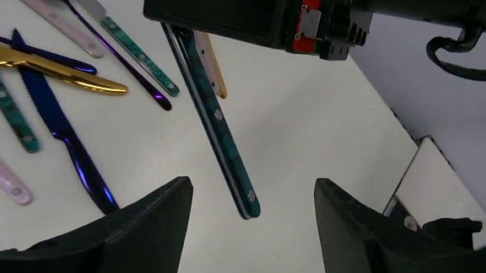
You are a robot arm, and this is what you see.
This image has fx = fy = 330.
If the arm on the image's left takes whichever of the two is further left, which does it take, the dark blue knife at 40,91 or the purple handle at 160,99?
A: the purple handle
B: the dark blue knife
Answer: B
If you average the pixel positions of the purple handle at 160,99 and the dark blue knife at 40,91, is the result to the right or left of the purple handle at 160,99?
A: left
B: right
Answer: A
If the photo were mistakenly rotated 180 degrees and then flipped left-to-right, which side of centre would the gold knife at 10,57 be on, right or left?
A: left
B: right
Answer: A
